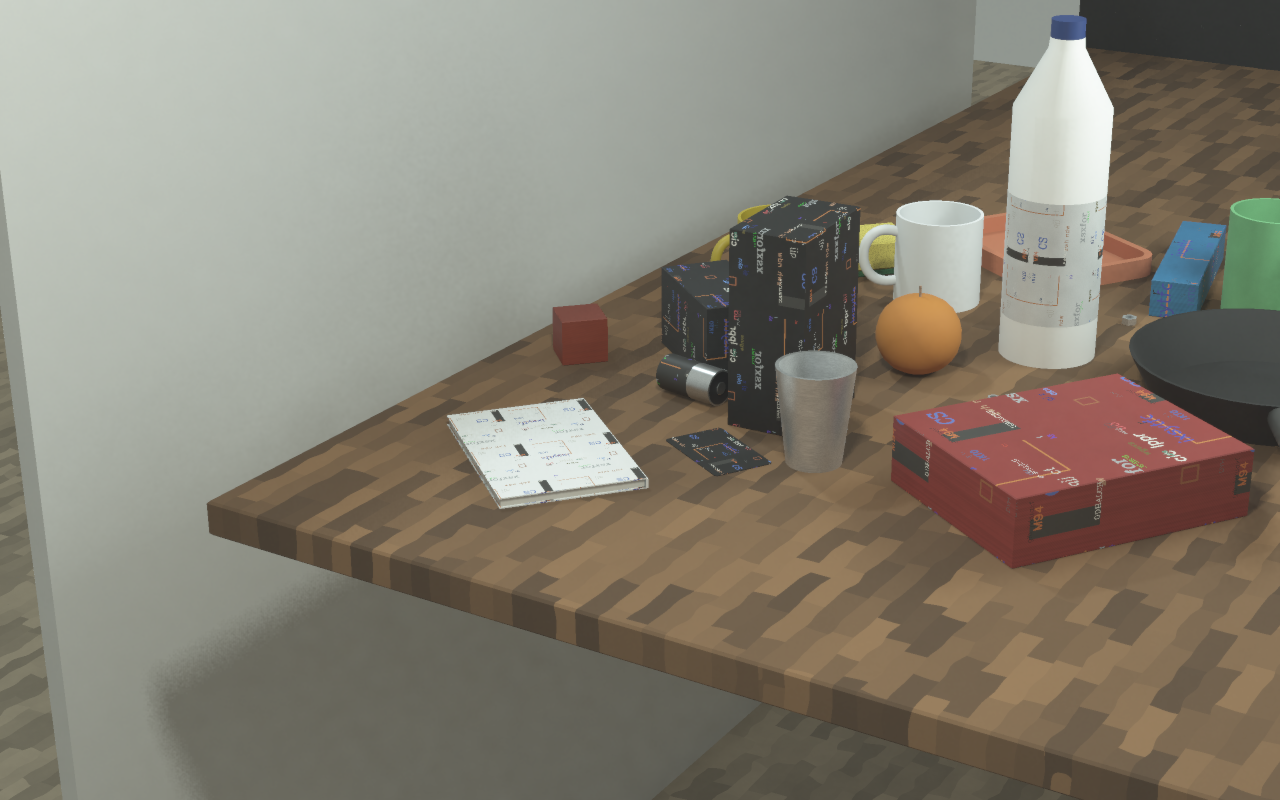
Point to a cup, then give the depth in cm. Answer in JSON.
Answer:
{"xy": [815, 408], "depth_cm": 171.5}

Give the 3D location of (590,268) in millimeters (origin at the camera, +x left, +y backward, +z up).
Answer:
(57, -2460, 150)

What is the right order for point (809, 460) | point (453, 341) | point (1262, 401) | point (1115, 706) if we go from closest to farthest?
point (1115, 706) < point (809, 460) < point (1262, 401) < point (453, 341)

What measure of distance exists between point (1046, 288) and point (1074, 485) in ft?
1.265

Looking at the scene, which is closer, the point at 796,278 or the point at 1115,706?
the point at 1115,706

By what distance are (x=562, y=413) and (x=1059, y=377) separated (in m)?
0.454

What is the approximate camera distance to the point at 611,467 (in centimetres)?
173.5

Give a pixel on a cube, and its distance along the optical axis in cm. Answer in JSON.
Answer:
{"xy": [580, 334], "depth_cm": 196.2}

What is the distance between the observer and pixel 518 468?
1.734 m

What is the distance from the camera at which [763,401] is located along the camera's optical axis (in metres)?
1.811

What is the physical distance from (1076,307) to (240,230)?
2.482 feet

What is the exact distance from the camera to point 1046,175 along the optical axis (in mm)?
1890

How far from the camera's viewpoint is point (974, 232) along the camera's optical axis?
2.074 metres

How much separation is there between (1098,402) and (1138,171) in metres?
0.889

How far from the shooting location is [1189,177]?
2.520m

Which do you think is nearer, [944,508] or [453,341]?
[944,508]

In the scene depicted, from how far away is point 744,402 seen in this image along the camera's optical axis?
71.70 inches

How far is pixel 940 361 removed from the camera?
191.6 cm

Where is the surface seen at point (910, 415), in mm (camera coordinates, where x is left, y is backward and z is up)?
(-214, -1706, -12)
